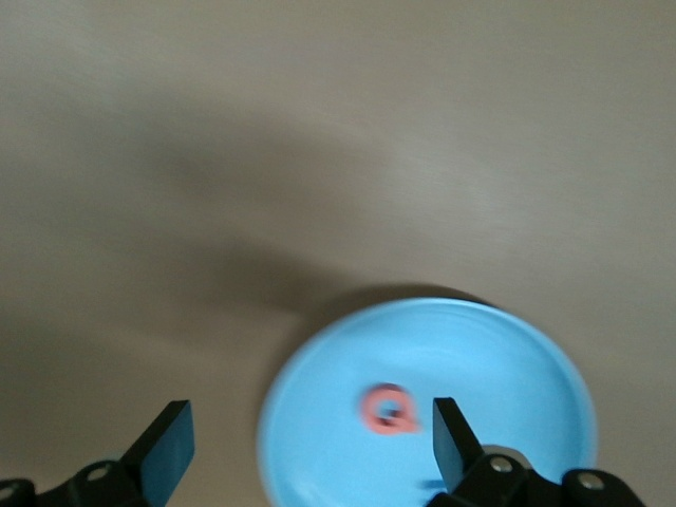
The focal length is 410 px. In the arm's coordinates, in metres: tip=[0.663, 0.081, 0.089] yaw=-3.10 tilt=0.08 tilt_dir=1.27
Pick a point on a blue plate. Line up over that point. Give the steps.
Blue plate: at (522, 395)
Going straight down, the gripper lands at: (323, 339)
Gap right in the image ≈ 0.123 m
Gap up in the image ≈ -0.048 m
Image right, in the arm's axes = (cos(yaw), sin(yaw)) = (cos(-3.10), sin(-3.10)) = (-0.999, -0.042)
Image up, in the arm's axes = (-sin(yaw), cos(yaw)) = (0.042, -0.999)
Move = gap right × image right + gap up × image up = 0.123 × (-0.999, -0.042) + (-0.048) × (0.042, -0.999) = (-0.125, 0.043) m
New position = tip + move = (0.663, 0.081) + (-0.125, 0.043) = (0.538, 0.124) m
Length of the move = √((-0.125)² + 0.043²) = 0.132 m
Lined up already (within 0.02 m)? 0.132 ≥ 0.02, so no
